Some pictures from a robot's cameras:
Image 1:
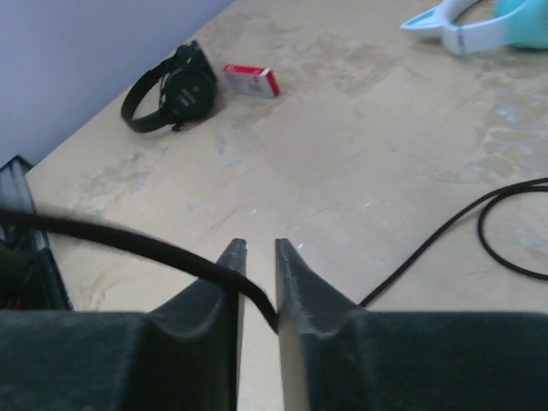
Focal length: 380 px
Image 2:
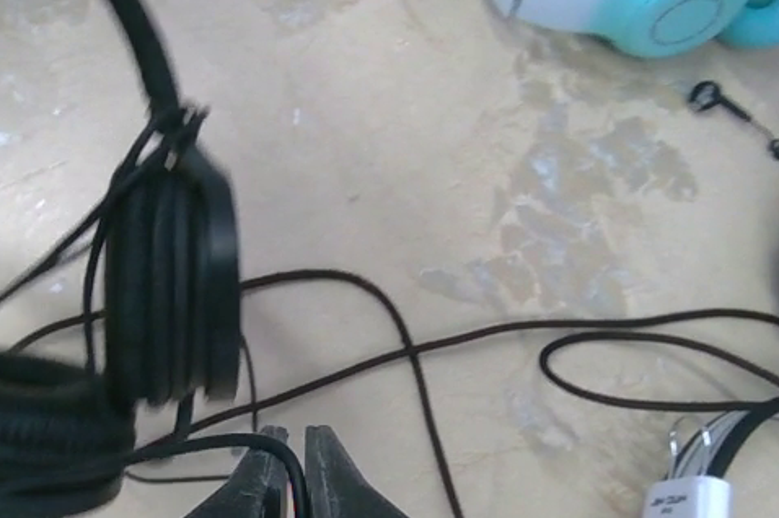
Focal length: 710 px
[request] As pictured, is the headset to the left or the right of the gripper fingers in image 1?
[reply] left
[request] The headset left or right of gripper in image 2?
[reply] right
